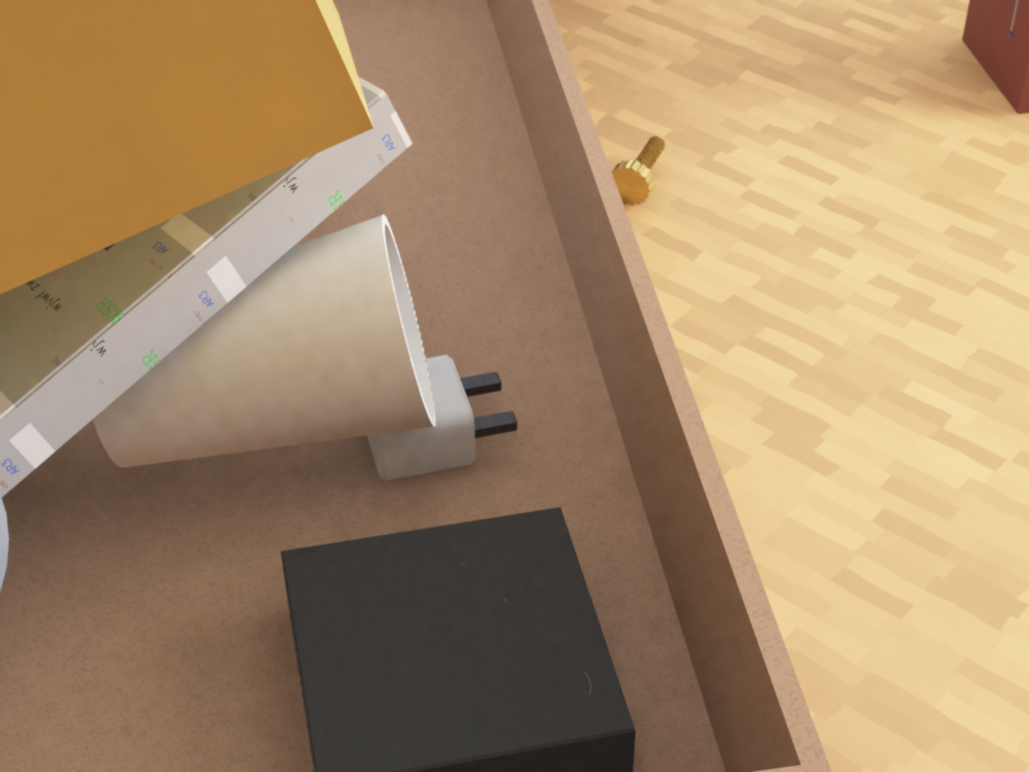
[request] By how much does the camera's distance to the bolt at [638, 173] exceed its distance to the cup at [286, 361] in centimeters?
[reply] 18.0 centimetres
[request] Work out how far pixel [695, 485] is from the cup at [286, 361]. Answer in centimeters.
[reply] 13.4 centimetres
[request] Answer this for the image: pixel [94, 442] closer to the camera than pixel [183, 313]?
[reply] nope
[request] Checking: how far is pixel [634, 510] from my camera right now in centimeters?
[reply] 58.6 centimetres
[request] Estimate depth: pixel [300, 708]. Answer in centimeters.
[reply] 52.3 centimetres
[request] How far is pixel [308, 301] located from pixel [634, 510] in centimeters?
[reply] 13.6 centimetres
